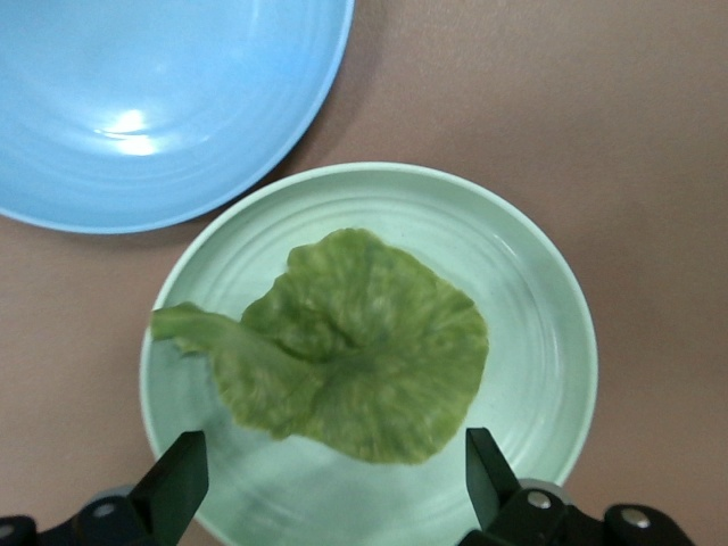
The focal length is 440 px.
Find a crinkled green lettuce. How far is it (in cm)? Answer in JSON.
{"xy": [360, 353], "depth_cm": 20.2}
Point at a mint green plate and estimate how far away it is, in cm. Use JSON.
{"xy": [289, 491], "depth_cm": 21.7}
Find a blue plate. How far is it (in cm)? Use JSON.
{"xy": [148, 110], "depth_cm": 18.4}
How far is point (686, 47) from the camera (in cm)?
19.2
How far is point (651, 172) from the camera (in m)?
0.202
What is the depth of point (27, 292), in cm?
20.3
